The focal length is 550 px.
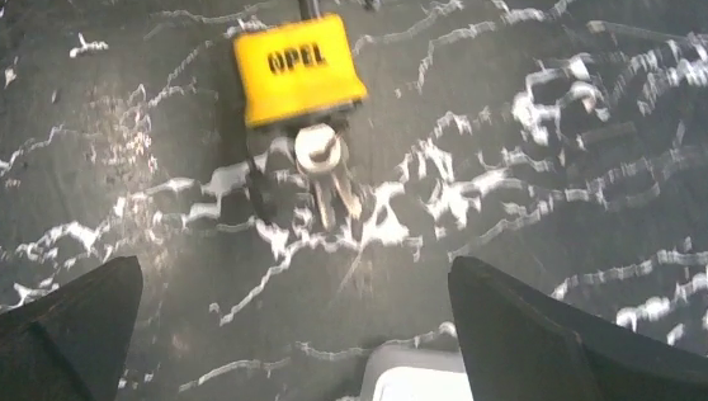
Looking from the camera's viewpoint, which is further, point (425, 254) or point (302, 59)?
point (425, 254)

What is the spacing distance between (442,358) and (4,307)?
202 millimetres

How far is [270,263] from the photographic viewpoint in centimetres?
25.0

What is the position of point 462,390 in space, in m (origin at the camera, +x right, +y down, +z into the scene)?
(0.048, 0.086, 0.254)

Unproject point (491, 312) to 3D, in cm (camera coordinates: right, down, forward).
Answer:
(2.9, 2.4, 12.1)

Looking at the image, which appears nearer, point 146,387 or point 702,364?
point 702,364

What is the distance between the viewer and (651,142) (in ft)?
0.889

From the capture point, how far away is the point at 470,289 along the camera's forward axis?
13.6cm

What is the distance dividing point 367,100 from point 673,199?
15.8 cm

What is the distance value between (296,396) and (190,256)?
0.086 metres

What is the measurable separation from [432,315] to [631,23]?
0.161 meters

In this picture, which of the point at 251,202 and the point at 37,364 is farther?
the point at 251,202

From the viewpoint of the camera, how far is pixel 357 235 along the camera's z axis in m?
0.255

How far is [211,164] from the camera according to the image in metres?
0.237

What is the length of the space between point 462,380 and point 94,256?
0.572ft

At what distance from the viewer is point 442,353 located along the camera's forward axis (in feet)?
0.887

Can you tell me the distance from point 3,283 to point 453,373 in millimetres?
206

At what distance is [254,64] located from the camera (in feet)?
0.677

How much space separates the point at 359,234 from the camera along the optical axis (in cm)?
25.5

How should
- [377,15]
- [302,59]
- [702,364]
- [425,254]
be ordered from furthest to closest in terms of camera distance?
[425,254] → [377,15] → [302,59] → [702,364]

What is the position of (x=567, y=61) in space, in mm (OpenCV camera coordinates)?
(95, -63, 256)

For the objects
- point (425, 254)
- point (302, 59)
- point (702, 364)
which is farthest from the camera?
point (425, 254)

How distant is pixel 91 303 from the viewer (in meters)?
0.110
